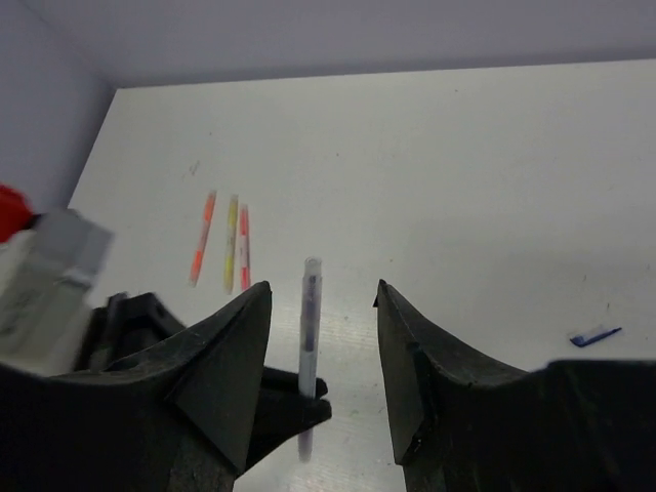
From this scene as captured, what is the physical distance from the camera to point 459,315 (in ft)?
1.52

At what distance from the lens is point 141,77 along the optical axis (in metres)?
0.76

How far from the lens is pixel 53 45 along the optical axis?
2.286 feet

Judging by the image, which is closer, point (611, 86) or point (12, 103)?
point (611, 86)

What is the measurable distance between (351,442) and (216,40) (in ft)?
2.01

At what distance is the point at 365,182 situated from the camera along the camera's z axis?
557mm

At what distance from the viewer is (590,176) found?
473 millimetres

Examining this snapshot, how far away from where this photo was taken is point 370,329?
48.5cm

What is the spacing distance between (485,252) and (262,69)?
0.47m

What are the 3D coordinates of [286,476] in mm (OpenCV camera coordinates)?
(-57, 265, 455)

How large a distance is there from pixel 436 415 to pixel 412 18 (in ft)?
1.88

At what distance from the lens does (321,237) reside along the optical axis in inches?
21.53

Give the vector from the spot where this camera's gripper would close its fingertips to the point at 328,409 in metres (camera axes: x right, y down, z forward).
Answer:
(0.001, 0.079, 0.086)

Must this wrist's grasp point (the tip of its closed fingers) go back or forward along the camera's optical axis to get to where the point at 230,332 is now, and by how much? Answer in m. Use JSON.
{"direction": "back", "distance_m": 0.053}

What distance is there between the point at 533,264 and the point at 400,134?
0.25 meters

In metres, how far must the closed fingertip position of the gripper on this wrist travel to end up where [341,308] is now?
0.36

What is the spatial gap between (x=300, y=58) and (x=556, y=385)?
68.0 centimetres

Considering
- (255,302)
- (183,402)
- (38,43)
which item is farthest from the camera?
(38,43)

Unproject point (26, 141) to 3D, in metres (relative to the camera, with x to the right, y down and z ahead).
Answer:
(-0.519, -0.171, 0.666)

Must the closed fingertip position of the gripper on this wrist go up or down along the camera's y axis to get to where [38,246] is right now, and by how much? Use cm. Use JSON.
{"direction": "up", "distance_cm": 1.8}

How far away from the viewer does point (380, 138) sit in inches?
22.61

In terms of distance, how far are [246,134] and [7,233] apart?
0.54 m

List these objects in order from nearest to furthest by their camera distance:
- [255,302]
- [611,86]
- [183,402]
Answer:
[183,402]
[255,302]
[611,86]

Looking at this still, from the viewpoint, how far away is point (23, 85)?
656mm

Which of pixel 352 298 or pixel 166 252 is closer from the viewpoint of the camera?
pixel 352 298

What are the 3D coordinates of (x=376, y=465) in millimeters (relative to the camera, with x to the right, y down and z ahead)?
(44, 241, 433)

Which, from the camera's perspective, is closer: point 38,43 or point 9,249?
point 9,249
